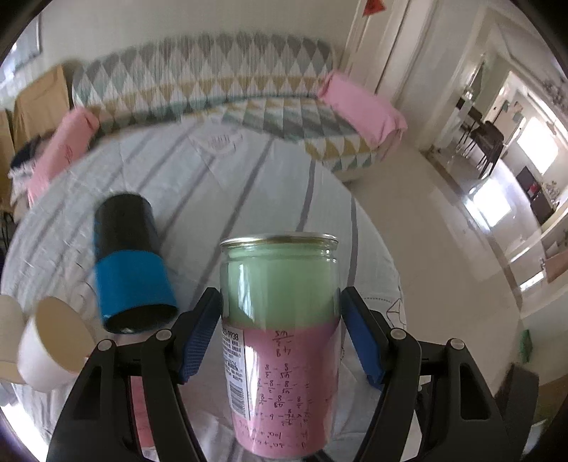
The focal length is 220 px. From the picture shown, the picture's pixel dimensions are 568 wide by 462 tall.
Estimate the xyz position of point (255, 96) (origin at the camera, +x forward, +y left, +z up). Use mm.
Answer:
(1073, 135, 786)

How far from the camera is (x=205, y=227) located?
0.211 metres

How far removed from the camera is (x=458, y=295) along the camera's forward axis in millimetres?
1050

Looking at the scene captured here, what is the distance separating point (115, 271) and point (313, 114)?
1.201 m

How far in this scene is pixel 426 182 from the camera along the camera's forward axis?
5.400 feet

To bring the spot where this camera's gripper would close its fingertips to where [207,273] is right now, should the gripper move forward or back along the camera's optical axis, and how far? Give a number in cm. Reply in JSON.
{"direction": "forward", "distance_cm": 5.6}

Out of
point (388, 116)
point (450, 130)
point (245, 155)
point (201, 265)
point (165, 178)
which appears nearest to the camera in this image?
point (201, 265)

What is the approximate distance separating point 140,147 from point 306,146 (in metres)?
0.749

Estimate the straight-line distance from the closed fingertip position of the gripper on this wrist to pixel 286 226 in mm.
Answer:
104

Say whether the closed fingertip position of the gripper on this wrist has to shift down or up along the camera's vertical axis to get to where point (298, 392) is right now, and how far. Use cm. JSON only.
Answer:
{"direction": "down", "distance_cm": 3.6}

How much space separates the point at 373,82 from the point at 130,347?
2788mm

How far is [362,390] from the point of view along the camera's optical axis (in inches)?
5.72

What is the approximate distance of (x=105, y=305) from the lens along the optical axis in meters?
0.106

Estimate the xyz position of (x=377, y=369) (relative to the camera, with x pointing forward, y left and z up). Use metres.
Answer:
(0.061, -0.035, -0.048)

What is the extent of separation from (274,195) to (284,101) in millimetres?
1140

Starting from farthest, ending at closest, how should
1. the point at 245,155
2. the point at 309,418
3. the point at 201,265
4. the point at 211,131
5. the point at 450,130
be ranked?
the point at 450,130 > the point at 211,131 > the point at 245,155 > the point at 201,265 > the point at 309,418

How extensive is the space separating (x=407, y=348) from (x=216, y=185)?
236mm

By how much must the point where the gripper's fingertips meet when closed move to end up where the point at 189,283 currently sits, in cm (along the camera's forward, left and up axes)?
(4.8, 7.9, -0.8)

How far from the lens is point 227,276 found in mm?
101

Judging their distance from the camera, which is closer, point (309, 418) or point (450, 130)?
point (309, 418)

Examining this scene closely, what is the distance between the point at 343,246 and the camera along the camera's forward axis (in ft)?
0.730

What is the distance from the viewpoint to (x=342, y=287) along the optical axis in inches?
7.80

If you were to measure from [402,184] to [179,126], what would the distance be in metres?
1.695

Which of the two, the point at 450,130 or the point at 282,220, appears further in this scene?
the point at 450,130

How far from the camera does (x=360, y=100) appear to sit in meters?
0.999

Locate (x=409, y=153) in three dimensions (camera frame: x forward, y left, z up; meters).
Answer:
(1.870, -1.350, 0.837)
